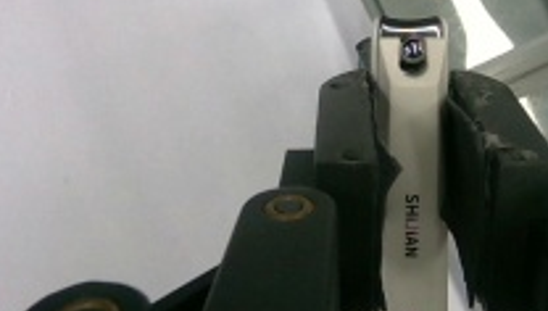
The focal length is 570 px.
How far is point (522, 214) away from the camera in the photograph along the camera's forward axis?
76 mm

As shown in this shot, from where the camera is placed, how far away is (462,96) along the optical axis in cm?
9.4

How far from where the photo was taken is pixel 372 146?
81 mm

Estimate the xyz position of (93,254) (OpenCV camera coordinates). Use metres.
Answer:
(-0.059, 0.033, 0.204)

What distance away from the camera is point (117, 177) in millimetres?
205

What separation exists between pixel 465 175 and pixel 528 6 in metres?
0.116

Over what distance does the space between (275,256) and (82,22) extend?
17.1cm

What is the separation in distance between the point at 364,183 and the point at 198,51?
13.5 cm

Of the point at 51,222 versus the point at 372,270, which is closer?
the point at 372,270

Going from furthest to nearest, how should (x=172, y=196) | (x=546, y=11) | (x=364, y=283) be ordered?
1. (x=172, y=196)
2. (x=546, y=11)
3. (x=364, y=283)

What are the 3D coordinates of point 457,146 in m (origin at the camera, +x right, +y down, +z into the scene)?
(0.030, -0.001, 0.091)

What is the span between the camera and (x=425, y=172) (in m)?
0.097

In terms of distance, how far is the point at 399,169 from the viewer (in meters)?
0.096

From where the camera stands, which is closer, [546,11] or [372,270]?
[372,270]

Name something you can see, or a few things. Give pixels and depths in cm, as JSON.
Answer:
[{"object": "white nail clipper", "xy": [407, 209], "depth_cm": 9.8}]

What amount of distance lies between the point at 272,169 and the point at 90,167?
63 mm

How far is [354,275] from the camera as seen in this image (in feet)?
0.267

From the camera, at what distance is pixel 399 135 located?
0.097 meters
